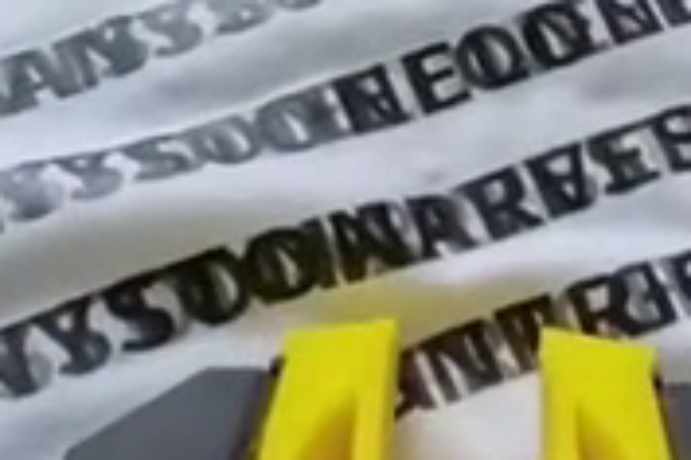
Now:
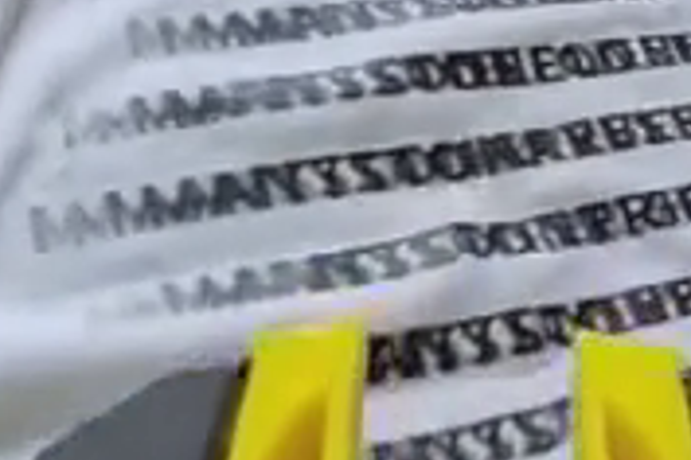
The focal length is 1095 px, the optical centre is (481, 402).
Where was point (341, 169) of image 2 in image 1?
[95, 321]
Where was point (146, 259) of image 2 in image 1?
out of view
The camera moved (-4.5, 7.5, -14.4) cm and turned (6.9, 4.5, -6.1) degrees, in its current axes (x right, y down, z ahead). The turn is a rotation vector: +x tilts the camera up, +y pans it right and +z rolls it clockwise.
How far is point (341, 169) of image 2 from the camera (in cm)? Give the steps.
Match in image 1: (95, 321)
Lens distortion: too large to triangulate
Estimated depth ~ 33.5 cm
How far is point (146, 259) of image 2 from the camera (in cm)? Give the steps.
Match in image 1: out of view, so can't triangulate
Estimated depth ~ 30.4 cm
